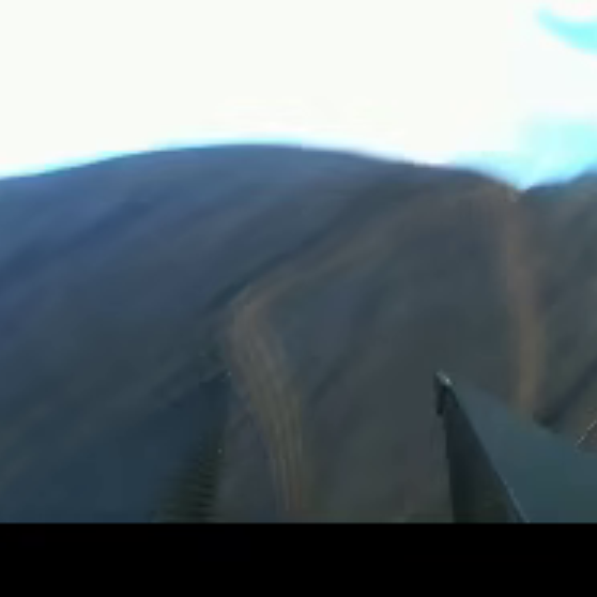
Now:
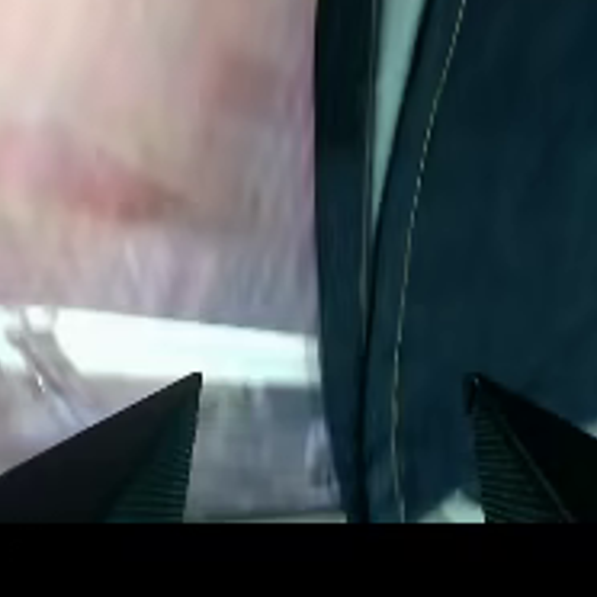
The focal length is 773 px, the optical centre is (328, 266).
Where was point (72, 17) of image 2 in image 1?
out of view
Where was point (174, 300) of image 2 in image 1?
out of view
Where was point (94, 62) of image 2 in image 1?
out of view
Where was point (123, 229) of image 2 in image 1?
out of view
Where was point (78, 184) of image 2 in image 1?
out of view
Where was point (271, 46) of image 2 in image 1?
out of view
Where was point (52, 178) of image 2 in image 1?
out of view
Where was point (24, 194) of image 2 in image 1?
out of view
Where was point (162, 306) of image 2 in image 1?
out of view
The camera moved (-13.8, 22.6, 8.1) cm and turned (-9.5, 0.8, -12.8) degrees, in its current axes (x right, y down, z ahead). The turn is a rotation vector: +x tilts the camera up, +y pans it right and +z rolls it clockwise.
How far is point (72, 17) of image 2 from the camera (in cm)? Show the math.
Match in image 1: out of view, so can't triangulate
Estimated depth ≈ 16.7 cm
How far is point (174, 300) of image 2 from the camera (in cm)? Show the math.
Match in image 1: out of view, so can't triangulate
Estimated depth ≈ 20.3 cm
